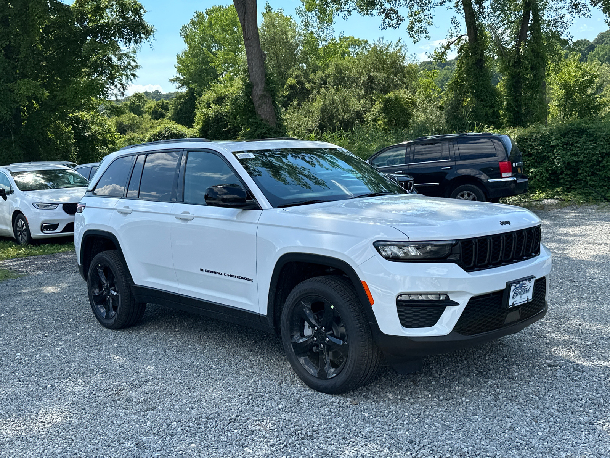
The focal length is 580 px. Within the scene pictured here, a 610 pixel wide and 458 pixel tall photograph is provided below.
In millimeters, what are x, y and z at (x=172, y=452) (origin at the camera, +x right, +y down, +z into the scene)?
(-781, 1319, 3428)

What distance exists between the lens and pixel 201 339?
5598 mm

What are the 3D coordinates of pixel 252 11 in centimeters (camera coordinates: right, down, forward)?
(-153, -633, 1691)

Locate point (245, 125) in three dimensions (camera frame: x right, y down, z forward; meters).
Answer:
(-1.96, -3.41, 19.17)

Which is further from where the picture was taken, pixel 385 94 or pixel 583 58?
pixel 583 58

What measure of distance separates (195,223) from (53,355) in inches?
74.9

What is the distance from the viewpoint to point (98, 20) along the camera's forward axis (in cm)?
2430

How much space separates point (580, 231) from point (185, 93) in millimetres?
60731

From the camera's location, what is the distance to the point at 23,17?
834 inches

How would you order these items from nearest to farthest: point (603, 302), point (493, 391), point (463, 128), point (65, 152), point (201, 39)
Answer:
point (493, 391)
point (603, 302)
point (463, 128)
point (65, 152)
point (201, 39)

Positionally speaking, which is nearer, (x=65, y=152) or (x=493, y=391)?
(x=493, y=391)

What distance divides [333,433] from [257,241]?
1.54m

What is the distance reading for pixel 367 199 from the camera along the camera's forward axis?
15.8ft

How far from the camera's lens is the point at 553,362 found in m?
4.52

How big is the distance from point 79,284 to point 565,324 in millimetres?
6658

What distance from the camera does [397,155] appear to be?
14008 millimetres

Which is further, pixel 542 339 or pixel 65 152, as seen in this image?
pixel 65 152

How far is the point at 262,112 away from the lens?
18234 mm

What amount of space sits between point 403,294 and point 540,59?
21790 millimetres

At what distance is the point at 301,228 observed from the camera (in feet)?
13.6

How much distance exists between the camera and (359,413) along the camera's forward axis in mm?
3830

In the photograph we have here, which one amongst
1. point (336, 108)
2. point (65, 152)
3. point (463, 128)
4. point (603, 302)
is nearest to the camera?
point (603, 302)

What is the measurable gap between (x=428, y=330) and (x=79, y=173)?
14186mm
